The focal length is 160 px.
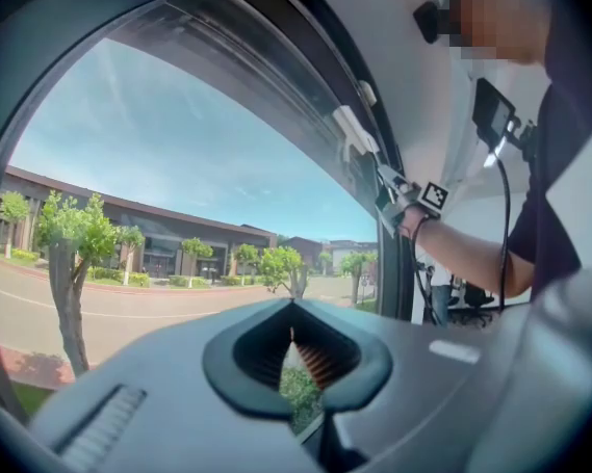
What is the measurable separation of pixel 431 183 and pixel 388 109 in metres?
0.355

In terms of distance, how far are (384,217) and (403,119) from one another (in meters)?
0.448

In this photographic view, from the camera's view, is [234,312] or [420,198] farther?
[420,198]

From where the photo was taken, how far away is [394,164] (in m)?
0.543

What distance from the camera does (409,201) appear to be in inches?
12.20

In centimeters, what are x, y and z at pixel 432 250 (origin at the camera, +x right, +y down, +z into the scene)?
(29.2, 3.2, 28.3)

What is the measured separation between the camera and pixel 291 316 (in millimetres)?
101

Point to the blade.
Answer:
(355, 132)

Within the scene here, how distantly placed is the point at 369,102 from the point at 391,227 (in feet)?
1.012

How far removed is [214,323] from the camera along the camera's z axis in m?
0.070

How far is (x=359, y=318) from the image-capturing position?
81 mm

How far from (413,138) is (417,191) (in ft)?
1.504

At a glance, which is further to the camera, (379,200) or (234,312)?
(379,200)

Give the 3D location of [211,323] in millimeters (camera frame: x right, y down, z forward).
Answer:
(-43, 46, 70)

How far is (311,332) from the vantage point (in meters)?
0.087

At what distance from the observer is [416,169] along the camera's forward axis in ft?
2.446

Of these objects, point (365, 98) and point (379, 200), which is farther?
point (379, 200)

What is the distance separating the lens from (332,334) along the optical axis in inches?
2.86
